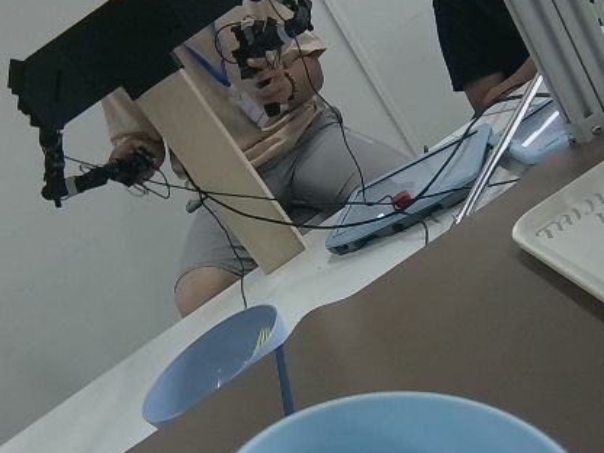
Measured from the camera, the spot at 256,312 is 85.9 cm away.
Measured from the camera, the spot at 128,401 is 116.4 cm away.
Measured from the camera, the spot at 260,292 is 122.5 cm away.
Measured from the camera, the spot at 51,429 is 129.6 cm away.
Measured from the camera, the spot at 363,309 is 64.2 cm away.
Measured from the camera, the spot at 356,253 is 109.3 cm away.
